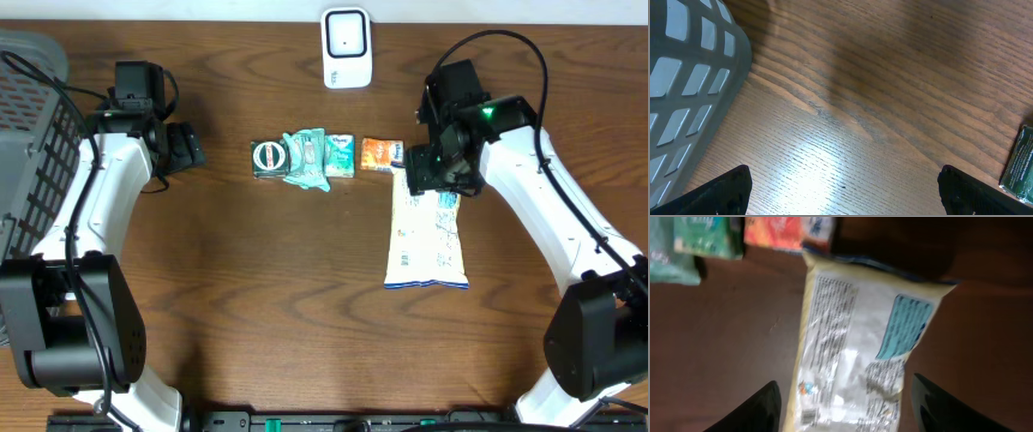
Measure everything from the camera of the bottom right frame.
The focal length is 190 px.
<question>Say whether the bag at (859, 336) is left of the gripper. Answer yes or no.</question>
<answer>No.</answer>
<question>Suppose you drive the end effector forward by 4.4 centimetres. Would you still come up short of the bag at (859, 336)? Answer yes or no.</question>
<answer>Yes.</answer>
